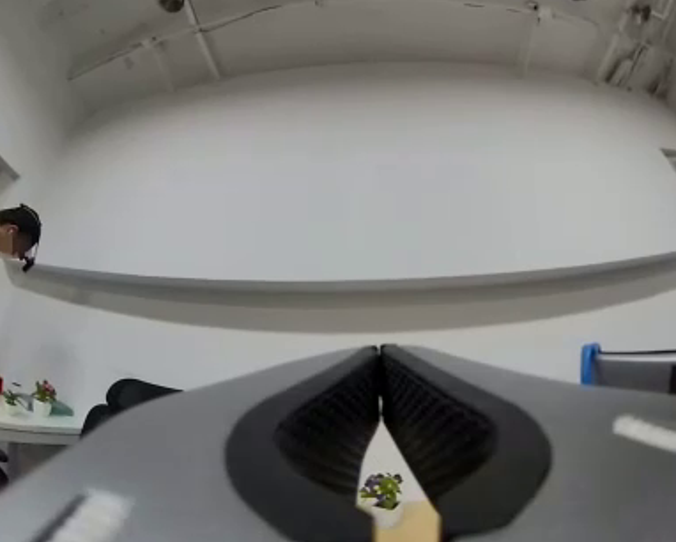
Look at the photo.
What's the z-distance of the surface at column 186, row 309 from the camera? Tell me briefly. 1082 millimeters from the camera.
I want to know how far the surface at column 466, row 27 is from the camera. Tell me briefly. Depth: 1108 millimeters.
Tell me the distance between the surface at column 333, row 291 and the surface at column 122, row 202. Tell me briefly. About 1207 millimeters.
